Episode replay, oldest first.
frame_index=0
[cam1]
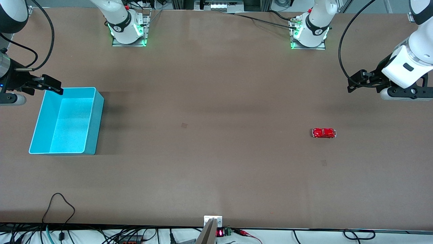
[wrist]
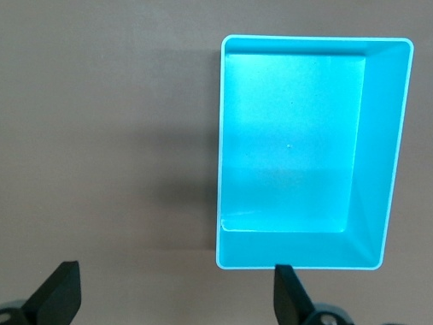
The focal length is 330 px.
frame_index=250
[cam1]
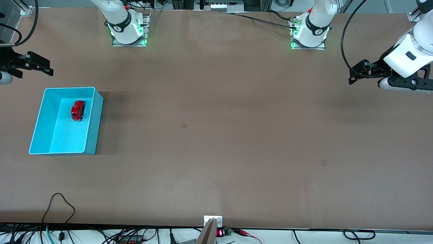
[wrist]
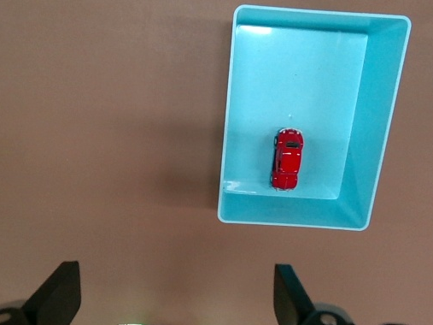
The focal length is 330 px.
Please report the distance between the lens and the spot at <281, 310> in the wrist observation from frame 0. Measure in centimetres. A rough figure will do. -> About 14 cm
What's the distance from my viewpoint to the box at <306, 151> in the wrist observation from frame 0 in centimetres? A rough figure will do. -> About 55 cm
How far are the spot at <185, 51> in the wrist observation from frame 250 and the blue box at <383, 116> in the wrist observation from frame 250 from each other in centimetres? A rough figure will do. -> About 33 cm
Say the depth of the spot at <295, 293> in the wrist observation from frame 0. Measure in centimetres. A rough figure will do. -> About 12 cm
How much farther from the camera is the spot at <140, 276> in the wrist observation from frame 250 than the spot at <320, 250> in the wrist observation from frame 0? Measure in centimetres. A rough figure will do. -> 15 cm
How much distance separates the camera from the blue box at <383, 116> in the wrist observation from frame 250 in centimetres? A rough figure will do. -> About 50 cm
